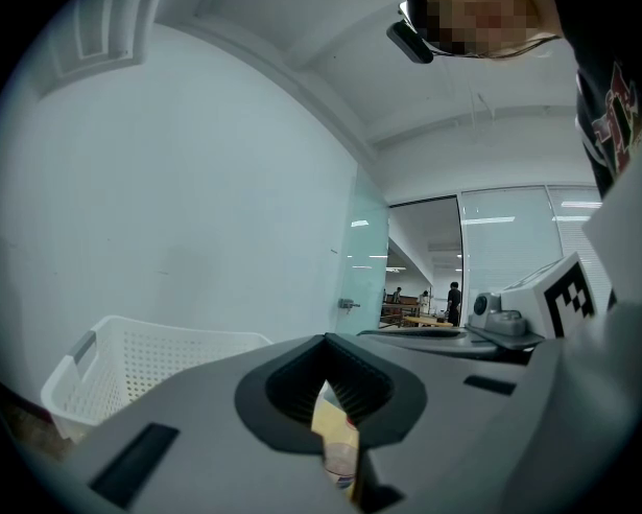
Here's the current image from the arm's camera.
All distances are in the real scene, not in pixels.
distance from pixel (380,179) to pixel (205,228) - 2.359 metres
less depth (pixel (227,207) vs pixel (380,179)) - Pixel (227,207)
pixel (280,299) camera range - 0.925 metres
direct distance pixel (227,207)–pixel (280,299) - 0.593 metres
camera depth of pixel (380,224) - 1.794 metres
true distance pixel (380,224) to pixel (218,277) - 1.712 metres
